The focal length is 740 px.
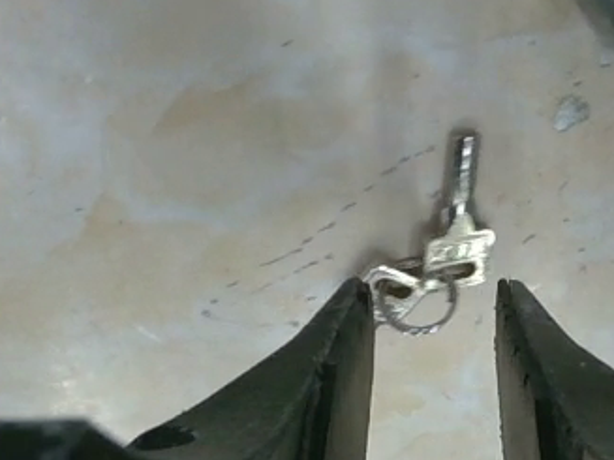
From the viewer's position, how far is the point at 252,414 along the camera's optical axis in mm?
87

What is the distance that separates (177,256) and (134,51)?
0.158 feet

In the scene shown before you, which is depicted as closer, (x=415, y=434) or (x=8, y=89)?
(x=8, y=89)

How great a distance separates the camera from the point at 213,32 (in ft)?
0.478

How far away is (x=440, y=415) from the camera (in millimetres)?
209

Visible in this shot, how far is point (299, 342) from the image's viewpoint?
0.366 feet

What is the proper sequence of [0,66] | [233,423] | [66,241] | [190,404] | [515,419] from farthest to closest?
[190,404] → [66,241] → [0,66] → [515,419] → [233,423]

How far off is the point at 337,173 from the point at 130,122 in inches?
1.73

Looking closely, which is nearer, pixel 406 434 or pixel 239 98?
pixel 239 98

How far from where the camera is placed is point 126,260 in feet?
0.566

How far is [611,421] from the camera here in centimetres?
7.6

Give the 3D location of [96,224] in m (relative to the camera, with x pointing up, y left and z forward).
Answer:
(0.001, 0.044, 0.167)

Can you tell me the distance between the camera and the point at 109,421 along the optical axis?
0.651ft

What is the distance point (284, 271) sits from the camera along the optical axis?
17.8 cm

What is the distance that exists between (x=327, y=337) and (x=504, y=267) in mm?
84

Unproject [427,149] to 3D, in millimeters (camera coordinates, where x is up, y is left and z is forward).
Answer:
(18, -27, 162)

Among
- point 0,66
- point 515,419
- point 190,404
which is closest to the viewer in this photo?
point 515,419

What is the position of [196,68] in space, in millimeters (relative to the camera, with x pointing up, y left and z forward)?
(32, 21, 149)

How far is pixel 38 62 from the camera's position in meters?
0.147

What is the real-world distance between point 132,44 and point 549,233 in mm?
105

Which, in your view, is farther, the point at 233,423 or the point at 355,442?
the point at 355,442

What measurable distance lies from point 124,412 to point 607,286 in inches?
5.12

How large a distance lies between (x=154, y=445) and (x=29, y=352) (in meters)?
0.118
